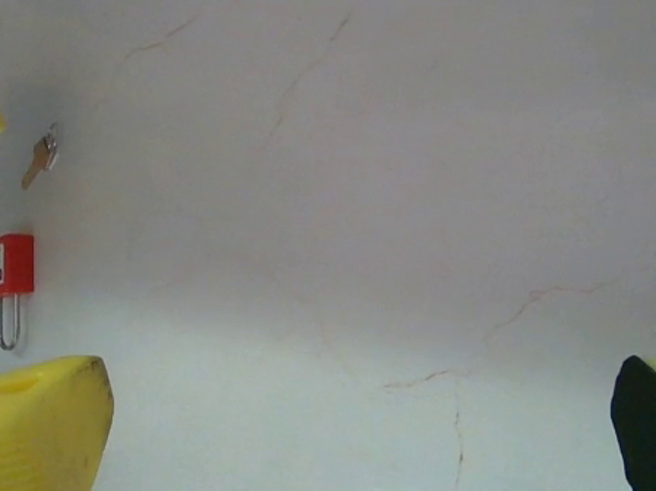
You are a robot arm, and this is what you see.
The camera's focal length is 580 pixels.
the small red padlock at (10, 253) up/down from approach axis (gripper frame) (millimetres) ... 171 down
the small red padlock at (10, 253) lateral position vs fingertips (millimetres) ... 266 to the left
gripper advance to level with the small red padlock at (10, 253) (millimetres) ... 290
